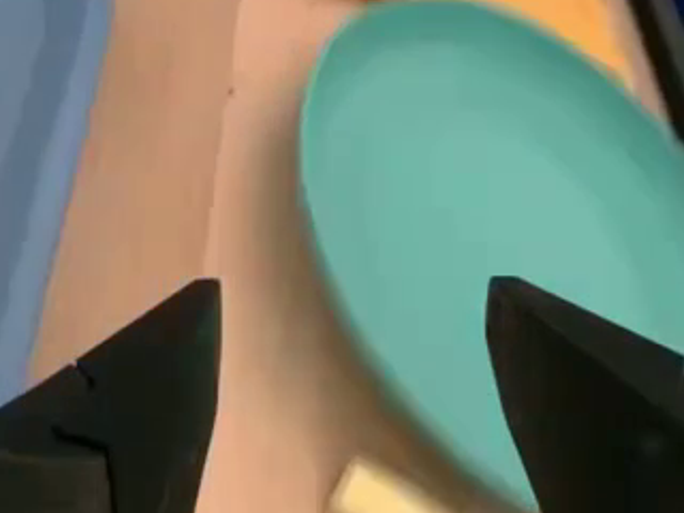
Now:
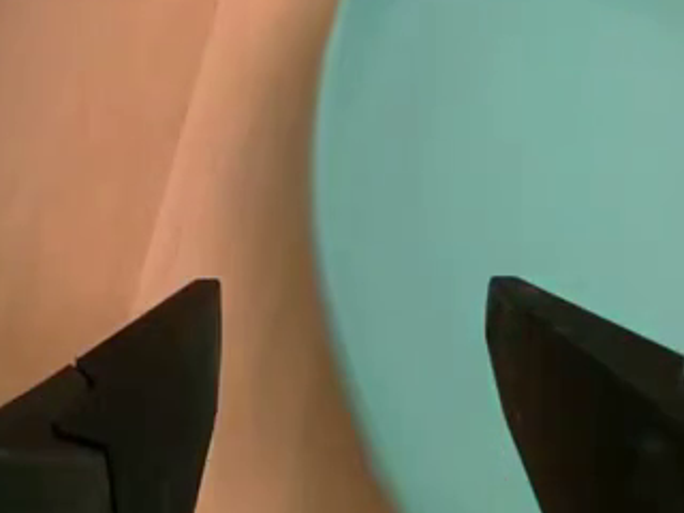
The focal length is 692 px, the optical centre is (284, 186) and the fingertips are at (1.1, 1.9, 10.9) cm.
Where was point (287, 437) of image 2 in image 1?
[308, 394]
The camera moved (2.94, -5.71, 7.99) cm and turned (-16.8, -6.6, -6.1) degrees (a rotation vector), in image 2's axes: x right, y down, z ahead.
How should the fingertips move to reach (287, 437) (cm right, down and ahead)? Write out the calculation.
Match in image 1: (308, 394)
Lens distortion: small
Corrected for the turn = (308, 394) rotated by (16.8, 6.6, 6.1) degrees = (375, 192)
Parallax in y = 192 − 437 = -245 px
Pixels from centre = 192 − 186 = 6 px
Depth = (focal length × move down − pixels from centre × move ahead) / parallax = (692 × (-5.71) − 6 × 7.99) / (-245) = (-3951.32 − 47.94) / (-245) = -3999.26 / (-245) = 16.3 cm
Right of the camera = (x − centre x) × depth / focal length = (287 − 284) × 16.3 / 692 = 0.1 cm
Down from the camera = (y − centre y) × depth / focal length = (437 − 186) × 16.3 / 692 = 5.9 cm
Offset = (right, down, depth) − fingertips = (0.1, 5.9, 16.3) − (1.1, 1.9, 10.9) = (-1.0, 4.0, 5.4) cm
Between the fingers? no
